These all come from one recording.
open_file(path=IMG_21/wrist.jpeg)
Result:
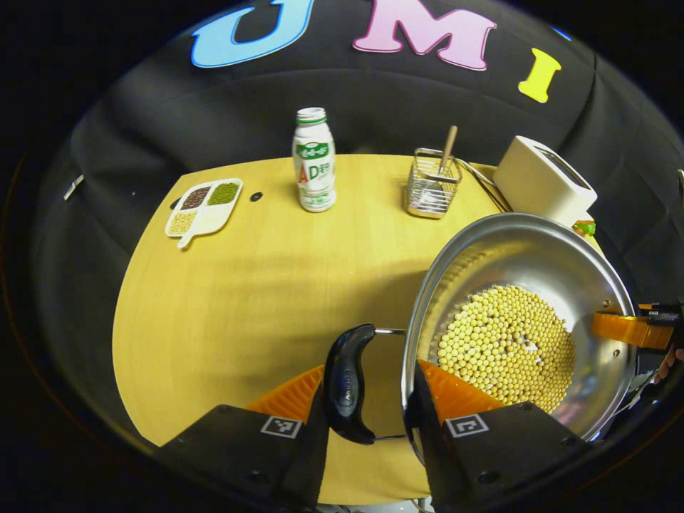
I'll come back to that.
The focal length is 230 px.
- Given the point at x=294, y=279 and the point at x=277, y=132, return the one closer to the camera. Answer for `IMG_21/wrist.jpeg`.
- the point at x=294, y=279
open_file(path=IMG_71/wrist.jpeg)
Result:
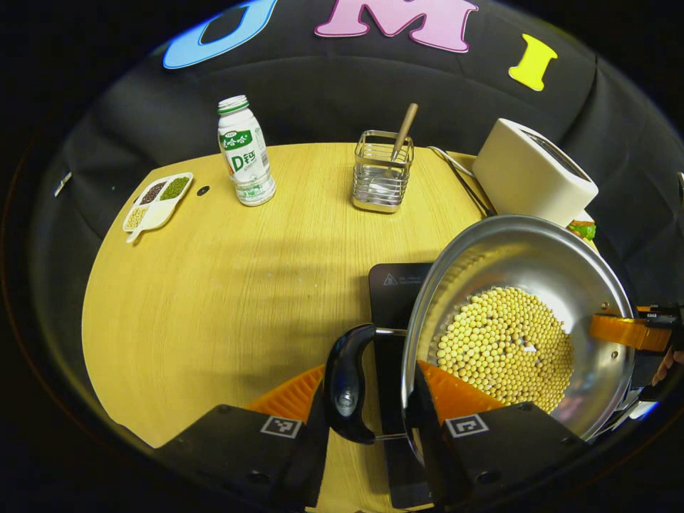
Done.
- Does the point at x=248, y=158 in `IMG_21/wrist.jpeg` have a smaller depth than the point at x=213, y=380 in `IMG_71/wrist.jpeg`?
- no
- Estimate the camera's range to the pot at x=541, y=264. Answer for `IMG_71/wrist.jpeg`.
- 177 millimetres
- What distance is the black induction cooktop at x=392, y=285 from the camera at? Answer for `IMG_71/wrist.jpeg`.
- 200 millimetres
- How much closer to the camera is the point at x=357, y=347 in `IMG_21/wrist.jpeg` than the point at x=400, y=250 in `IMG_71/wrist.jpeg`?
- 169 millimetres
